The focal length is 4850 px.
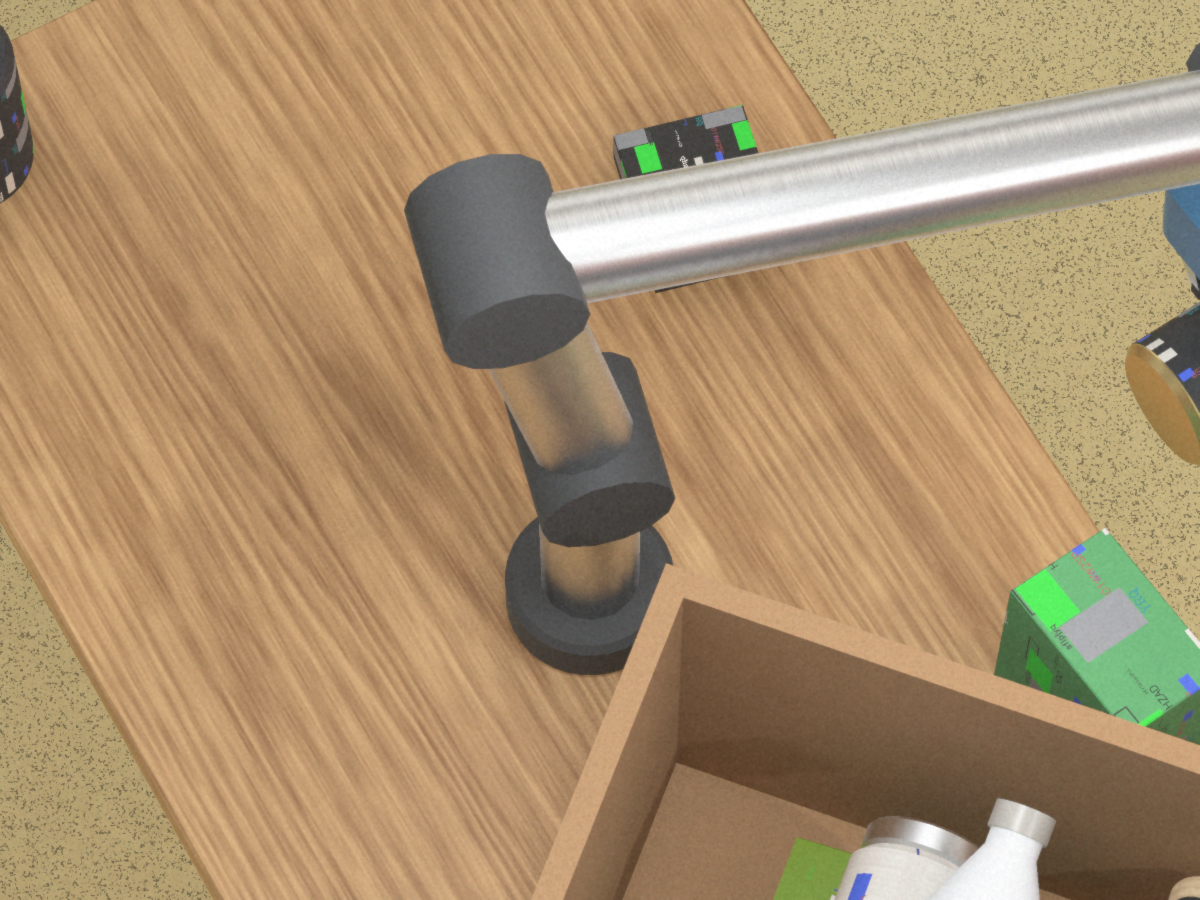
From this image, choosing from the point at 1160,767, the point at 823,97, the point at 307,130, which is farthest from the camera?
the point at 823,97

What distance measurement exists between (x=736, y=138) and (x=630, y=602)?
28.7 cm

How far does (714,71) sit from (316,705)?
0.438m

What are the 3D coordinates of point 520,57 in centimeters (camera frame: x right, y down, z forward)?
(-4.5, -22.0, 272.0)

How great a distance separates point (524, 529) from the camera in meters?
2.562

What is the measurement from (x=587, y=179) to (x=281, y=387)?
0.688ft

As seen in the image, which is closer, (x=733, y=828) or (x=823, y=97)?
(x=733, y=828)

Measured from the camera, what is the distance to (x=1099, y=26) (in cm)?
346.5

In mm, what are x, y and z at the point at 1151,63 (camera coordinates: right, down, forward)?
(392, -275, 3452)

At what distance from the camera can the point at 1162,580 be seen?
3281mm

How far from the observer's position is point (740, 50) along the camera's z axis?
107.17 inches

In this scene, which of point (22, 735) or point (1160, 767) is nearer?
point (1160, 767)

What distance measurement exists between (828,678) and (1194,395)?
26.3cm

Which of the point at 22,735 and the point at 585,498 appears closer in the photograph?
the point at 585,498

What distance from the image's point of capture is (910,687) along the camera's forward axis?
233.6 cm

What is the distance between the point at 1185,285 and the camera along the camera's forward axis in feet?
11.079

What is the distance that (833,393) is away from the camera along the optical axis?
2631mm

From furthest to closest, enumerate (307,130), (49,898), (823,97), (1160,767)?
(823,97)
(49,898)
(307,130)
(1160,767)

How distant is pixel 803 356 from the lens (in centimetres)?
264.1

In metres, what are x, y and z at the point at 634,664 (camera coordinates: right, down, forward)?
(0.017, 0.103, 2.325)

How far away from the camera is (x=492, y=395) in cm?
263.1

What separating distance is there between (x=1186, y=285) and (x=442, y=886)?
1052mm

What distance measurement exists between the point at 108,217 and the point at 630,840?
48.8 cm
